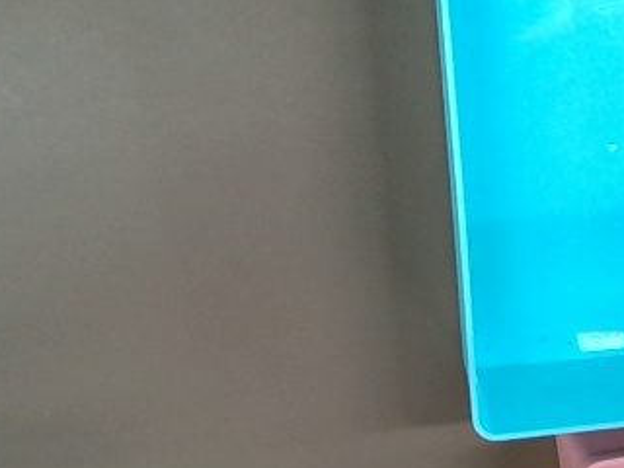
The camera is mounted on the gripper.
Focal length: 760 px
How far away from the viewer does the spot at pixel x=32, y=281 sit? Tell me briefly.
Answer:
It's roughly 55.1 centimeters from the lens.
what depth is the spot at pixel x=309, y=231 at
Tell me briefly.
Answer:
Its depth is about 53.7 centimeters.
Measure how far the spot at pixel x=513, y=449 and the spot at pixel x=377, y=236 are from each other. Tell me briefly.
Answer:
Straight line: 19.1 centimeters.
What's the range from the camera to the spot at pixel x=98, y=49? Tell me briefly.
Answer:
Somewhere near 52.5 centimeters.
Is the spot at pixel x=513, y=449 less than 30 centimeters out from the lens? (yes/no)
Answer:
No.
If I drew a straight line from the spot at pixel x=32, y=281 to the spot at pixel x=309, y=231, how long would it be? Tell me briefly.
Answer:
Around 20.6 centimeters.
Give me the range from the camera to the spot at pixel x=570, y=441. Tell me briefly.
Answer:
I'd estimate 48.8 centimeters.
Based on this photo, what's the distance between the spot at pixel x=570, y=441 and the spot at pixel x=98, y=49? Tell me briefly.
Answer:
roughly 41.3 centimeters
